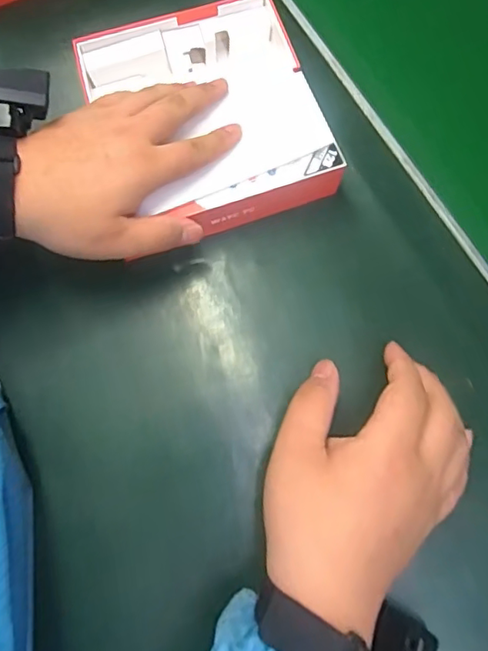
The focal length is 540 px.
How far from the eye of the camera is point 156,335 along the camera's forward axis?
43.0 centimetres

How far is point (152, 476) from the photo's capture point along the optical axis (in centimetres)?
41.3

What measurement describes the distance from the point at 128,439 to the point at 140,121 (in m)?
0.22

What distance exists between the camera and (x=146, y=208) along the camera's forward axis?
0.37 metres

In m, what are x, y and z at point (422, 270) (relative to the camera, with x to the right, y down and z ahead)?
(0.139, -0.051, 0.437)

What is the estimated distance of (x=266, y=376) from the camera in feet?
1.39

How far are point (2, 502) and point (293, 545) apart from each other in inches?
6.13

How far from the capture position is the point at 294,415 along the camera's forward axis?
360 millimetres

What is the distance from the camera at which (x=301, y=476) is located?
1.147ft

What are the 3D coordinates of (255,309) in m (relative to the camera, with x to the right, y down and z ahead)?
(0.008, -0.020, 0.435)

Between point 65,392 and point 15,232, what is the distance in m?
0.14

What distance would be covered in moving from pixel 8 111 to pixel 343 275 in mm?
276

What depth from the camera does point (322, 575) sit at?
337mm

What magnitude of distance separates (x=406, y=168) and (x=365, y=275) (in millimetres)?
108

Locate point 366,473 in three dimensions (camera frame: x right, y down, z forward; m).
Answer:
(0.066, 0.071, 0.341)

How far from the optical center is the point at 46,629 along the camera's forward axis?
1.331 feet

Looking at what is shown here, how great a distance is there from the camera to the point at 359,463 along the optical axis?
343mm

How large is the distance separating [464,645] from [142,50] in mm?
481
